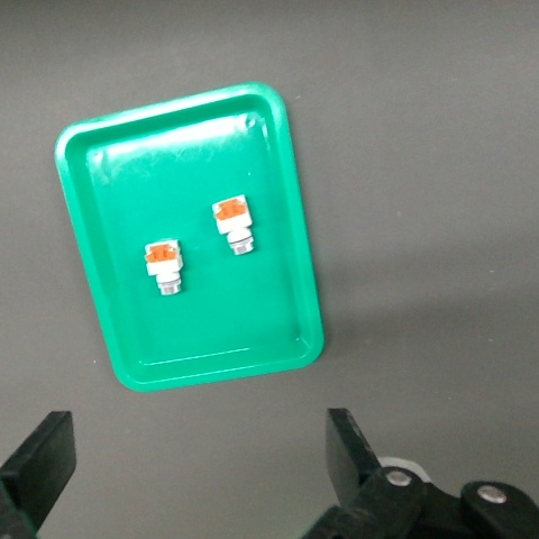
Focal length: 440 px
claw alignment to the green tray at (144, 171) (centimeters; positive means right and up) ... -9.2, +15.3
gripper advance to level with the green tray at (144, 171) (centimeters) ... 36.9
